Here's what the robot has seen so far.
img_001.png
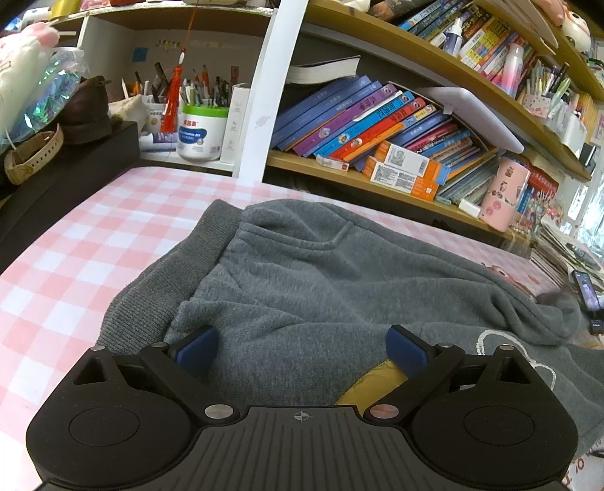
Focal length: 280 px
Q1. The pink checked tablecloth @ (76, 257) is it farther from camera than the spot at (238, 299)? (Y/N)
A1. Y.

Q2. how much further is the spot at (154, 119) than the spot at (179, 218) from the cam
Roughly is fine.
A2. 204mm.

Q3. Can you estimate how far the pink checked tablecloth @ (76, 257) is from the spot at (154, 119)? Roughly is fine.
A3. 446mm.

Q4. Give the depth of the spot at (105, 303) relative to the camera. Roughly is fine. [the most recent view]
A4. 159mm.

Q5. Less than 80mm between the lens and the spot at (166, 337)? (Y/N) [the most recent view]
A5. N.

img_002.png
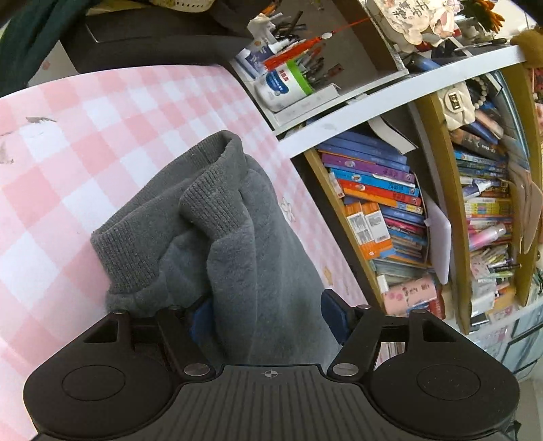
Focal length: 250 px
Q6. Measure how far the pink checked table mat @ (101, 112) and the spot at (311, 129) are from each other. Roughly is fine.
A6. 379mm.

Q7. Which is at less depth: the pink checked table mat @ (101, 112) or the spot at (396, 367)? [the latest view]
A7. The spot at (396, 367).

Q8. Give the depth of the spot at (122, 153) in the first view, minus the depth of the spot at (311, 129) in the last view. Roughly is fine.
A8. -86mm.

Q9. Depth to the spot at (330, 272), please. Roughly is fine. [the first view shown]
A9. 206mm.

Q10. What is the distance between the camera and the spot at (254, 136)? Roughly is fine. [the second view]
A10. 367mm.

